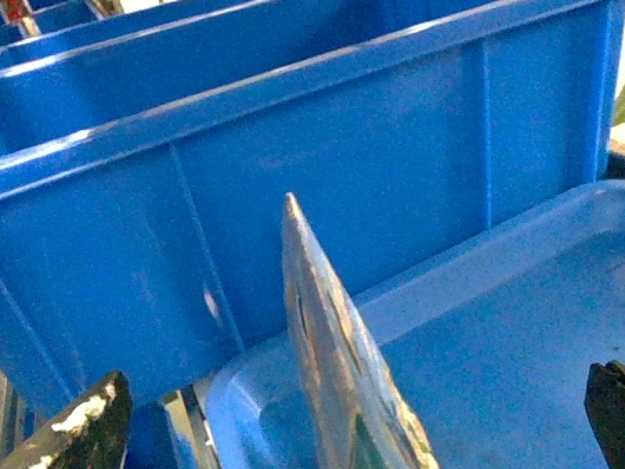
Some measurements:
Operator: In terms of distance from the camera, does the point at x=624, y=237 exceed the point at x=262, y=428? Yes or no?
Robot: Yes
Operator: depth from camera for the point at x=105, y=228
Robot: The depth is 11.1 inches.
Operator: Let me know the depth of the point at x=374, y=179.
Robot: It's about 13.4 inches away.
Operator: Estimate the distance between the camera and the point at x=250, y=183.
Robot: Roughly 12.0 inches.
